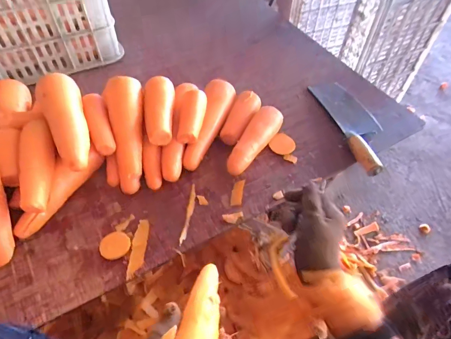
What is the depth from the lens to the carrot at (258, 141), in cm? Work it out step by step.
Edges: (277, 109), (227, 170)
True size across the line of sight: about 14.3 cm
Apparent size = sqrt((277 - 227)^2 + (170 - 109)^2) = 79 px
Focal length: about 310 px
Depth = focal length * true size / apparent size = 310 * 14.3 / 79 = 56.1 cm
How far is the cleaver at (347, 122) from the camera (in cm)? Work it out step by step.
Edges: (320, 84), (381, 171)
True size across the line of sight: about 21.7 cm
Apparent size = sqrt((381 - 320)^2 + (171 - 84)^2) = 106 px
Depth = focal length * true size / apparent size = 310 * 21.7 / 106 = 63.5 cm
